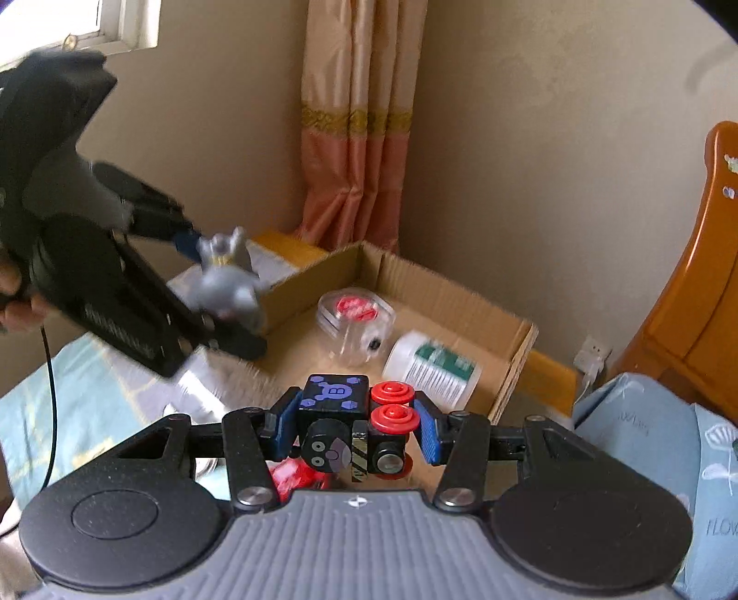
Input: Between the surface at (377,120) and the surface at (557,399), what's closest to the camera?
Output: the surface at (557,399)
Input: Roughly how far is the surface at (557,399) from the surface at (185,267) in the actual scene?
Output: 28.7 inches
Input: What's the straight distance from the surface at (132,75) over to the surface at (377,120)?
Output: 19.5 inches
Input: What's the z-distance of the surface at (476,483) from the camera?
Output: 2.4 inches
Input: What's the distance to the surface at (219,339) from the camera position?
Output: 6.3 inches
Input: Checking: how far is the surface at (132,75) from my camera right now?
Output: 14.8 inches
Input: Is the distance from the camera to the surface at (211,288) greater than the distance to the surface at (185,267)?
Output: no
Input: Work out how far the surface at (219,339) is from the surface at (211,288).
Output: 1.5 inches
